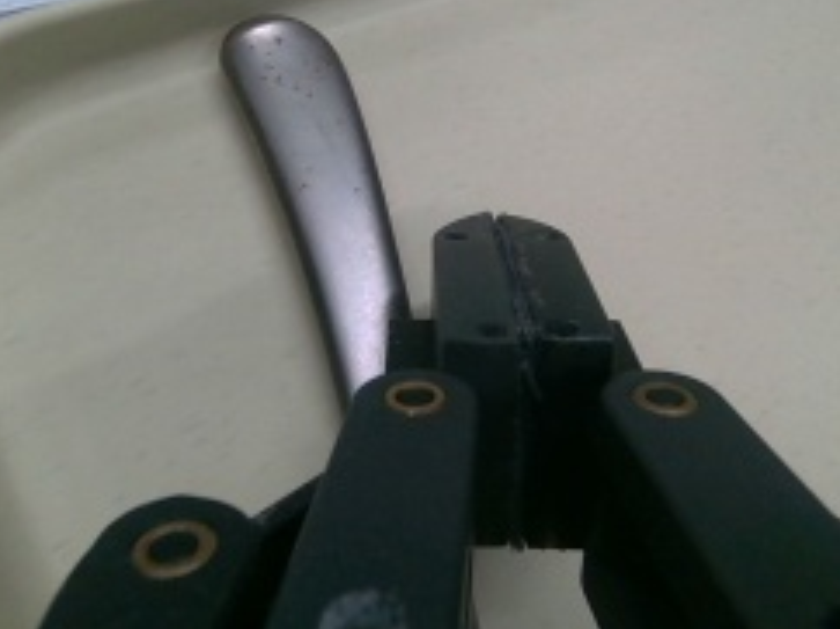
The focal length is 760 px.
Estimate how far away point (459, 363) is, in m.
0.077
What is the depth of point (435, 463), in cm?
6.2
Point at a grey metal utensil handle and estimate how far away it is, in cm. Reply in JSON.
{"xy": [314, 168], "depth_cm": 11.6}
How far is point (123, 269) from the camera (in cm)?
10.5
